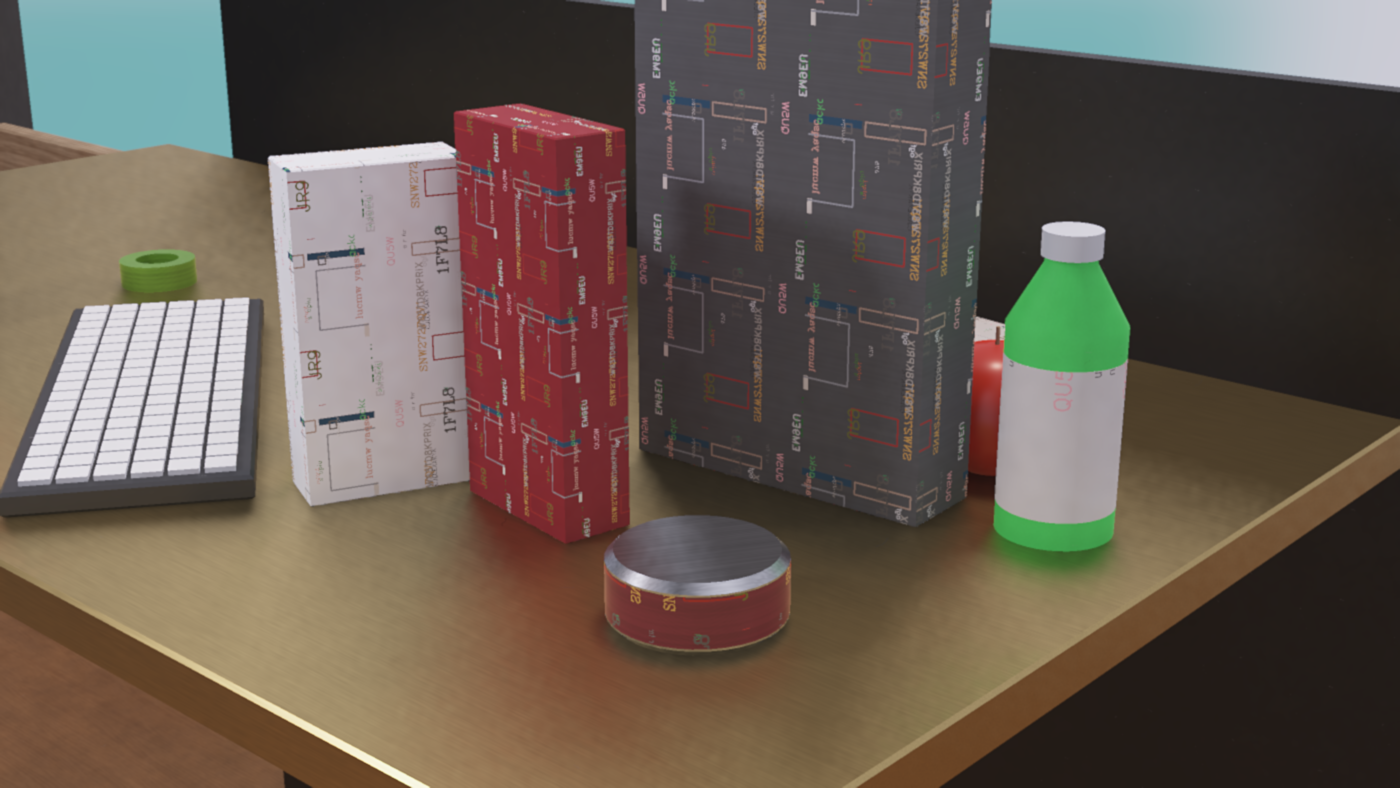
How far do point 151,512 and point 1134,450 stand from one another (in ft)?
1.79

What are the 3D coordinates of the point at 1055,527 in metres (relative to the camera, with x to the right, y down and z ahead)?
(0.177, 0.067, 0.906)

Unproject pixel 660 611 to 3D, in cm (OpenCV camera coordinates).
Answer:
(-1.7, 9.5, 79.3)

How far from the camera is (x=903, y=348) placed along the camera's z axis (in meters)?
0.91

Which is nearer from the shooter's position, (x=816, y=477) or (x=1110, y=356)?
(x=1110, y=356)

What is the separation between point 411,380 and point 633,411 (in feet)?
0.60

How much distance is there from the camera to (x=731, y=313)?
97.7 centimetres

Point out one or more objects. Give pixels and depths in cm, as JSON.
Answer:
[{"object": "box", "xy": [545, 316], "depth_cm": 88.9}, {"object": "keyboard", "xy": [144, 411], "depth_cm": 106.7}]

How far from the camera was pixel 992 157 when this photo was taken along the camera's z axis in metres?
1.34

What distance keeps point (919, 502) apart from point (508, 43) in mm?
866

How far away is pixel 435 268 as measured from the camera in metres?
0.95

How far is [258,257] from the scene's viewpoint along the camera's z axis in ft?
4.81

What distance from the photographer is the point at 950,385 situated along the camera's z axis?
937mm

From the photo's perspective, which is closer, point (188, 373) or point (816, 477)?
point (816, 477)

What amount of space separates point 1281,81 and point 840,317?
0.43 metres

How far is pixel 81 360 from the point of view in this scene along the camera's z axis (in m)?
1.15

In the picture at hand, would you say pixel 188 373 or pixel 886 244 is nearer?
pixel 886 244

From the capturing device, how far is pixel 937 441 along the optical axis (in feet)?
3.08
